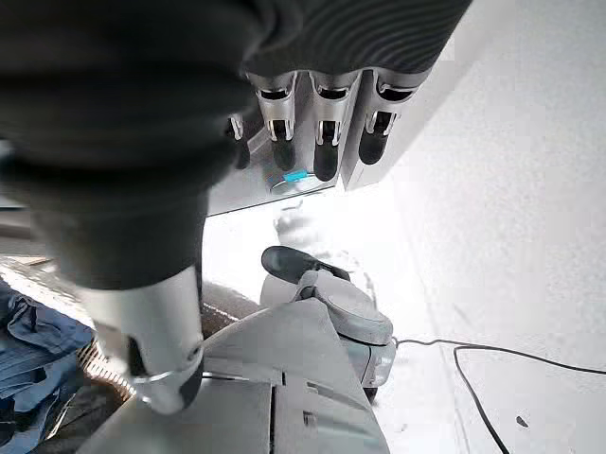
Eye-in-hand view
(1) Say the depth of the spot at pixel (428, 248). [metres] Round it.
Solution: Estimated at 0.63 m.
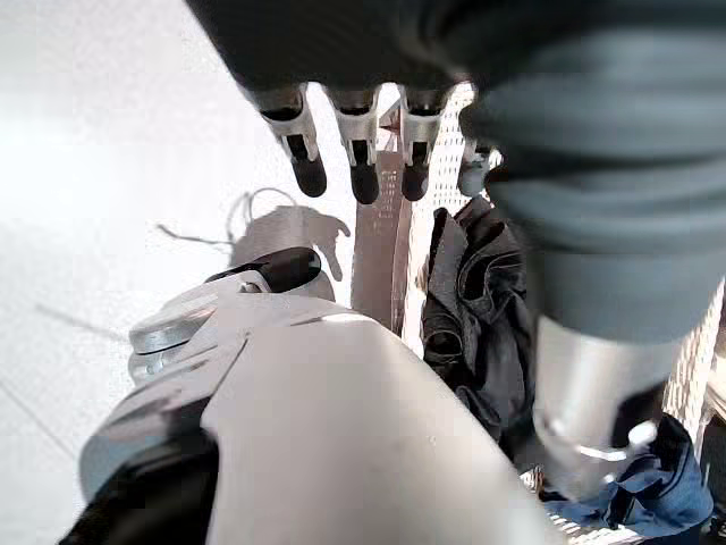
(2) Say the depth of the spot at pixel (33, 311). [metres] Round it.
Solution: Estimated at 0.56 m.
